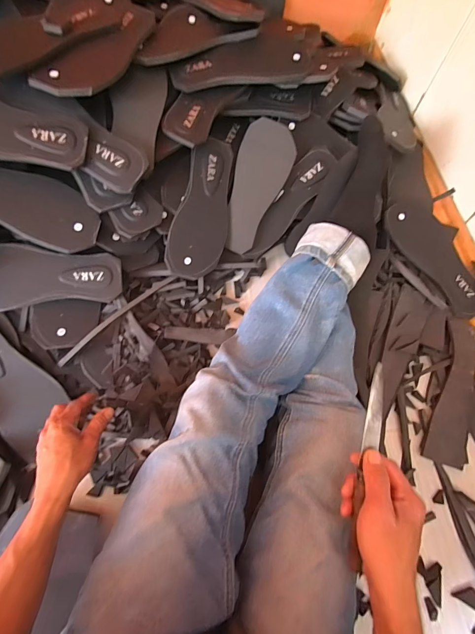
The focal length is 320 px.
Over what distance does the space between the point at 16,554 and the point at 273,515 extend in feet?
0.905

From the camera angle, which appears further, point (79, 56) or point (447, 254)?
point (447, 254)

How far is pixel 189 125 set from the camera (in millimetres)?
553

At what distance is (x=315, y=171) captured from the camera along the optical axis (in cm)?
61.4

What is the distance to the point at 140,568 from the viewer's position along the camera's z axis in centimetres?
34.7

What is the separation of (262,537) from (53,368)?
399 mm

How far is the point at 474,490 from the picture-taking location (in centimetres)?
52.4

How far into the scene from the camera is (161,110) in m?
0.547

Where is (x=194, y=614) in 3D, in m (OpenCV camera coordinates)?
(-0.045, 0.311, 0.339)

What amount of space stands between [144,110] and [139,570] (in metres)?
0.643

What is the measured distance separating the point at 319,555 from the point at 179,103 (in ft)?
2.242

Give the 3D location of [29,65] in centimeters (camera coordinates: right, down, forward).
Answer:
(-29.5, -35.7, 46.2)

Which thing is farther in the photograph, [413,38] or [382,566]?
[413,38]

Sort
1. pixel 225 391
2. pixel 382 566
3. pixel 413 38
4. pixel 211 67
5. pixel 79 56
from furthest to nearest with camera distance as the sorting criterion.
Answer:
pixel 413 38, pixel 211 67, pixel 79 56, pixel 225 391, pixel 382 566

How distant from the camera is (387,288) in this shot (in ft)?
1.986

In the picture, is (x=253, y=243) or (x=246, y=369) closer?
(x=246, y=369)

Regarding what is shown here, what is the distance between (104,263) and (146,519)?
0.384 metres

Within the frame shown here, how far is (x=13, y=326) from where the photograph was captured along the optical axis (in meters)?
0.513

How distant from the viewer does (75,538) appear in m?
0.454

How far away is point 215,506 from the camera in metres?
0.368

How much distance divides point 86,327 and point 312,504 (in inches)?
16.86

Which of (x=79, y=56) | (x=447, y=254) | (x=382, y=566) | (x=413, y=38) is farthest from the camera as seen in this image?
(x=413, y=38)

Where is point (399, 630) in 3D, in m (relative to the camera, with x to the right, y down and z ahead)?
(0.134, 0.259, 0.268)
